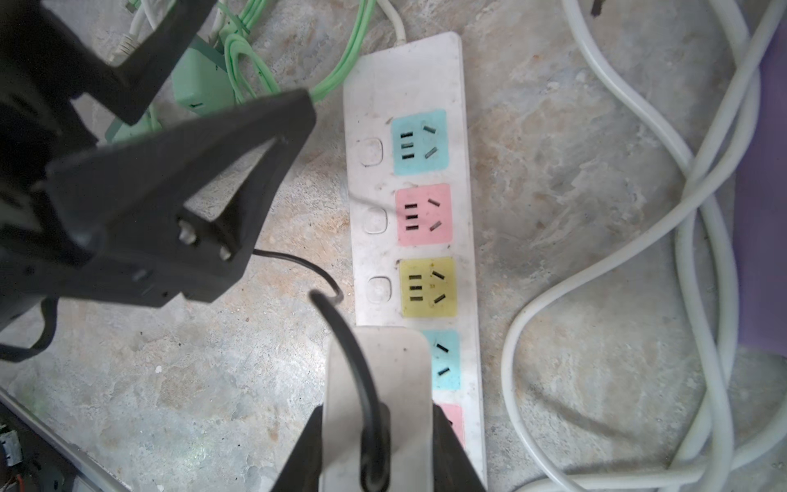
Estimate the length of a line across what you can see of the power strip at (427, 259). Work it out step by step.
Physical span ≈ 7.7 cm
Edges: (353, 264), (474, 257)
Span in pixels = √((474 - 353)² + (264 - 257)²) = 121 px
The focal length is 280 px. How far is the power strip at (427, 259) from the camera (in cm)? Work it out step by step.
Distance from the camera = focal length × physical span / span in pixels = 280 × 7.7 / 121 = 17.8 cm
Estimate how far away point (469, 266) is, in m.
0.166
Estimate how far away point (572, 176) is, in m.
0.176
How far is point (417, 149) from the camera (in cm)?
17.4
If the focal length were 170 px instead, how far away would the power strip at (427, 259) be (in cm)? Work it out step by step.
Distance from the camera = focal length × physical span / span in pixels = 170 × 7.7 / 121 = 10.8 cm
